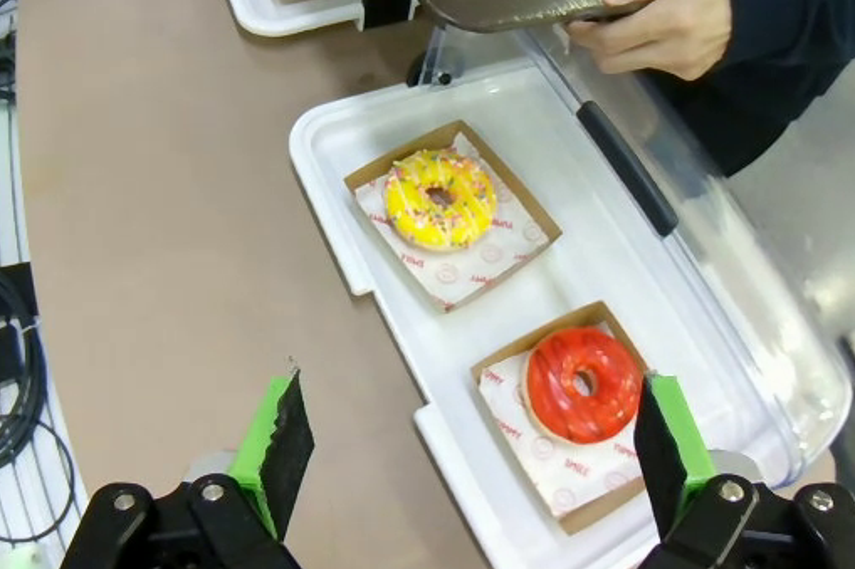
The yellow donut seen at (x=437, y=192) has a width of 9.6 cm.
From where the picture was taken, the yellow donut seen at (x=437, y=192) is about 50.8 cm away.
